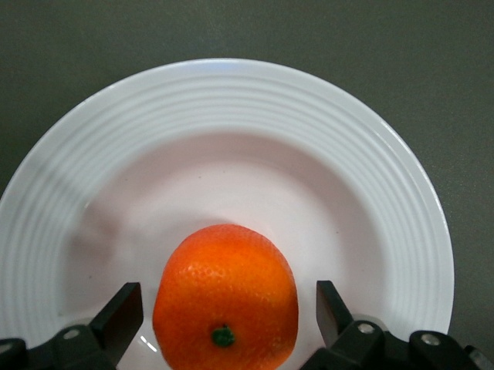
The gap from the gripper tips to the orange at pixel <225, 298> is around 4.7 cm.
